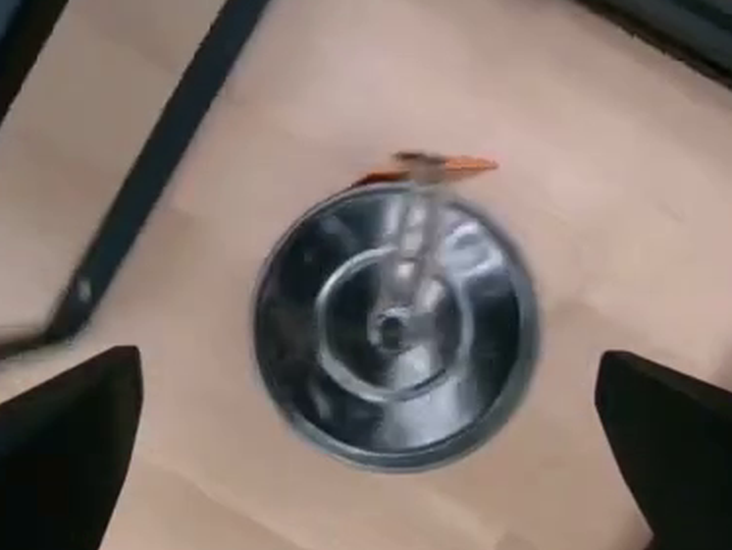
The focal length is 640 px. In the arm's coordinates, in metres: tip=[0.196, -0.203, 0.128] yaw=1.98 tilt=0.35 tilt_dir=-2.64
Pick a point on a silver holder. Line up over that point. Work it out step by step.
Silver holder: at (395, 329)
Spot straight below the gripper: (365, 340)
Error right in the image ≈ 0.008 m
Error up in the image ≈ 0.003 m
Image right, in the arm's axes = (cos(yaw), sin(yaw)) = (cos(1.98), sin(1.98)) = (-0.398, 0.917)
Image up, in the arm's axes = (-sin(yaw), cos(yaw)) = (-0.917, -0.398)
Move = error right · image right + error up · image up = 0.008 · (-0.398, 0.917) + 0.003 · (-0.917, -0.398) = (-0.006, 0.006) m
Target = tip + move = (0.196, -0.203) + (-0.006, 0.006) = (0.190, -0.197) m
Length of the move = √((-0.006)² + 0.006²) = 0.008 m
Lined up before the move (within 0.02 m)? 0.008 < 0.02, so yes
